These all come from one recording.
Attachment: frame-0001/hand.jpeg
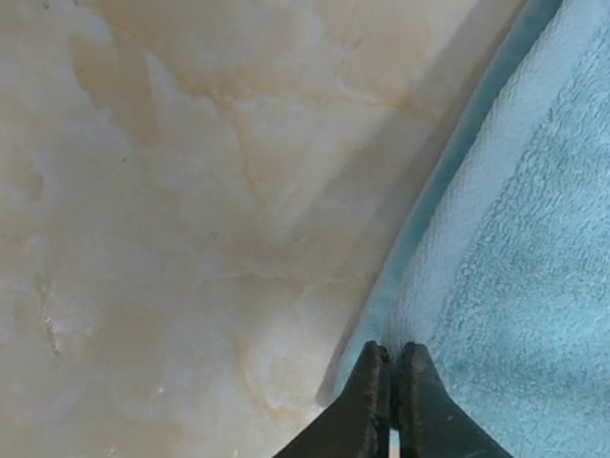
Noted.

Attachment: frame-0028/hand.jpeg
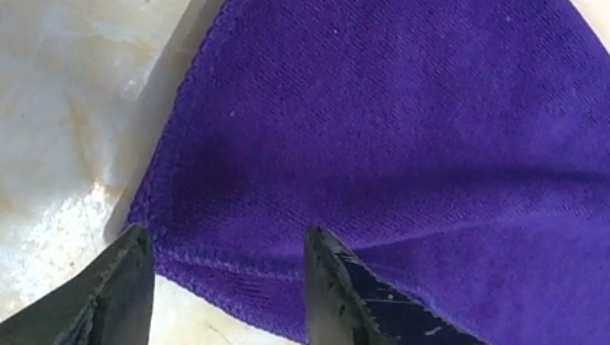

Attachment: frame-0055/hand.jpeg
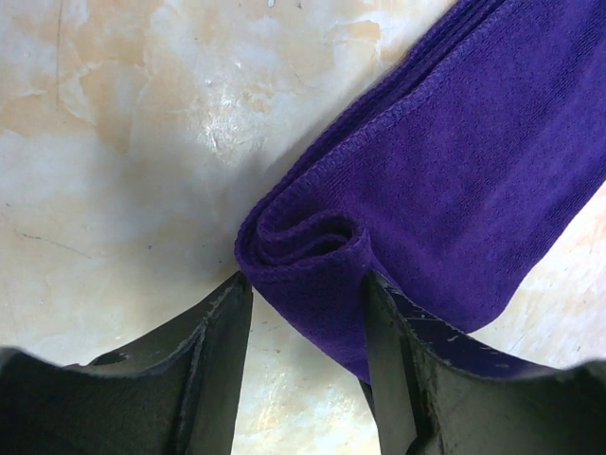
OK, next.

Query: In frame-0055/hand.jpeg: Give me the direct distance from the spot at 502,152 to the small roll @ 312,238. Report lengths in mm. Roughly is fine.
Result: roughly 106mm
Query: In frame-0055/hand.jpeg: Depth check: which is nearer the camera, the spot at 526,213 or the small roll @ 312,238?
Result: the small roll @ 312,238
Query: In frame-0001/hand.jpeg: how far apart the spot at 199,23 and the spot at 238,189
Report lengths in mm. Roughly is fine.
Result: Approximately 42mm.
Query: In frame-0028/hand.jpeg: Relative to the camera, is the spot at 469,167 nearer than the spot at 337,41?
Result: No
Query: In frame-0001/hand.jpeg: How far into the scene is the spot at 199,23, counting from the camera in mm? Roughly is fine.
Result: The camera is 167mm from the spot at 199,23.
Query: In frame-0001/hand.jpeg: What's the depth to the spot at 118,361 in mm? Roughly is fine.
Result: About 171mm.
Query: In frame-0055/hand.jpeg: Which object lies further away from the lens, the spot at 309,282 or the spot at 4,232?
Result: The spot at 309,282 is farther.
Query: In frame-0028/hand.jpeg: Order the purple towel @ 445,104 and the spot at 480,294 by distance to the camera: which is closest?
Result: The nearer one is the purple towel @ 445,104.
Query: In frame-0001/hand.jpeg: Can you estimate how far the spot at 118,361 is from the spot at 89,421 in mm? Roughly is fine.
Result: approx 17mm
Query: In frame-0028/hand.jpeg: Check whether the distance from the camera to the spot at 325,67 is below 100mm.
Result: No
